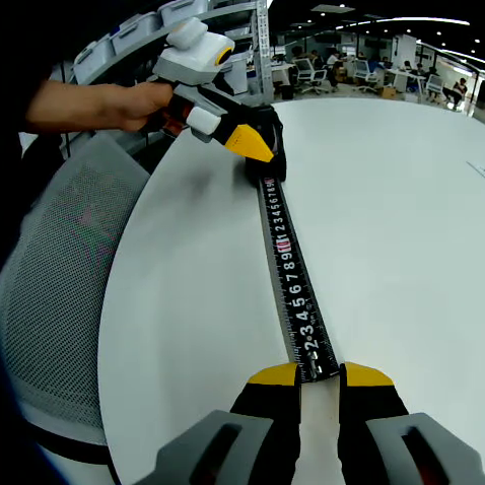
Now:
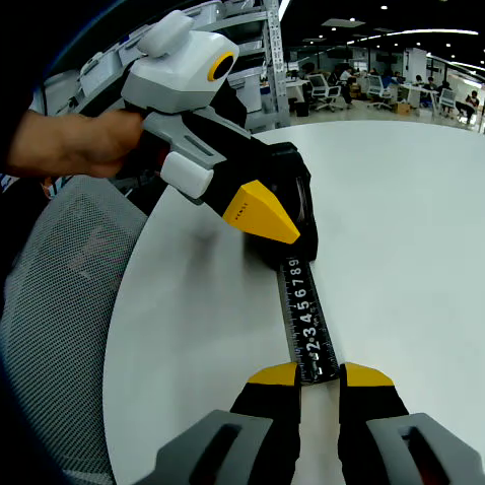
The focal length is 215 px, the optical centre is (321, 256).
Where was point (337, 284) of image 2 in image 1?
[299, 194]
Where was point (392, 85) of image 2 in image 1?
[378, 70]
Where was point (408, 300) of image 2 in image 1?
[352, 204]
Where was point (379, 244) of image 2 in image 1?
[334, 172]
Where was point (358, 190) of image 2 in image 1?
[323, 143]
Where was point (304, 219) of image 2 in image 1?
[277, 151]
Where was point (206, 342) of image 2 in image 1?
[200, 236]
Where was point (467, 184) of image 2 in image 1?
[421, 142]
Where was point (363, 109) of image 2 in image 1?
[349, 92]
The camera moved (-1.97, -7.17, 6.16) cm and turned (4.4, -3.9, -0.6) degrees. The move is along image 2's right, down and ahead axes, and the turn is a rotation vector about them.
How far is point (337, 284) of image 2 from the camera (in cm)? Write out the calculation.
Same point in image 1: (299, 194)
Lens distortion: small
With the camera's turn undone = (299, 194) rotated by (-4.4, 3.9, 0.6) degrees = (315, 212)
Disparity in y = 212 - 284 = -72 px
Pixels from centre = 212 - 256 = -44 px
Depth = (focal length · move down - pixels from centre · move ahead) / disparity = (215 · (-7.17) - (-44) · 6.16) / (-72) = (-1541.55 - (-271.04)) / (-72) = -1270.51 / (-72) = 17.6 cm
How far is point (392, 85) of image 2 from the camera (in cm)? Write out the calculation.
Same point in image 1: (378, 70)
Lens distortion: too large to triangulate
Estimated depth ≈ 336.1 cm
